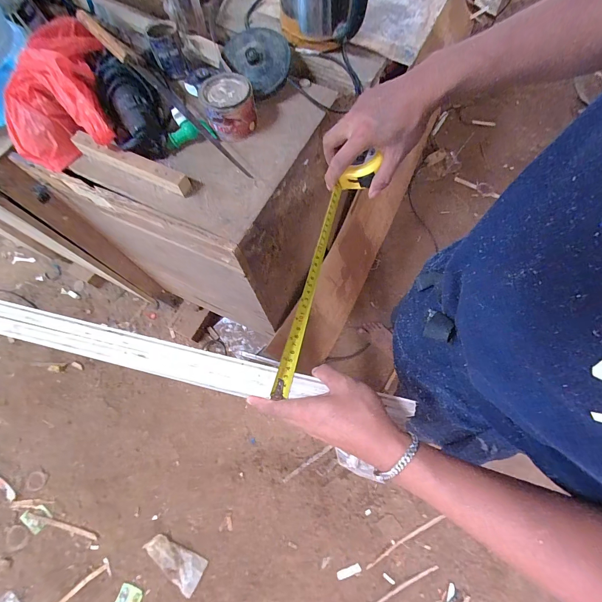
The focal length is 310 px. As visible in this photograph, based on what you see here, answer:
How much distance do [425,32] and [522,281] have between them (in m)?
0.784

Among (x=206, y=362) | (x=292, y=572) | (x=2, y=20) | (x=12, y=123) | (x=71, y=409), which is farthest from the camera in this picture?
(x=71, y=409)

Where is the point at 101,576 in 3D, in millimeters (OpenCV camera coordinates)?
(-711, 987, 1103)

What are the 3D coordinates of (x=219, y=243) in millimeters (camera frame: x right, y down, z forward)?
(-145, -103, 561)

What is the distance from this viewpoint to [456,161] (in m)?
1.695

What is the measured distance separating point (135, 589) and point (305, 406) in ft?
4.355

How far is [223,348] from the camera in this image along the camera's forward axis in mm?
1353

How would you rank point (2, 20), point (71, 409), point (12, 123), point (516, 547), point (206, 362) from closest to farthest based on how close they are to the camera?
point (516, 547), point (206, 362), point (12, 123), point (2, 20), point (71, 409)

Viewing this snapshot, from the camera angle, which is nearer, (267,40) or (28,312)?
(28,312)

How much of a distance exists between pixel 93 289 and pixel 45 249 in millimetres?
269

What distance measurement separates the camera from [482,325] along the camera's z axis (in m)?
0.290

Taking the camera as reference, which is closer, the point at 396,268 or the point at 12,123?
the point at 12,123

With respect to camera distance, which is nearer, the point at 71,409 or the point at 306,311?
the point at 306,311

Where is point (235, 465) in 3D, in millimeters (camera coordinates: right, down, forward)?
(-256, 649, 1206)

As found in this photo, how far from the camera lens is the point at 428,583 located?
1.074 metres

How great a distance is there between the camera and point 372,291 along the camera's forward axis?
55.47 inches

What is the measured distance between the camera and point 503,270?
0.950ft

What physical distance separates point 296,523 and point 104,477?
2.554 ft

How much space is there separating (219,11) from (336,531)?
1625mm

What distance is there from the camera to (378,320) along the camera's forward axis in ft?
4.520

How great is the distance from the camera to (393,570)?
107.9cm

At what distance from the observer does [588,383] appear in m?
0.187

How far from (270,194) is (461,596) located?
4.875 ft
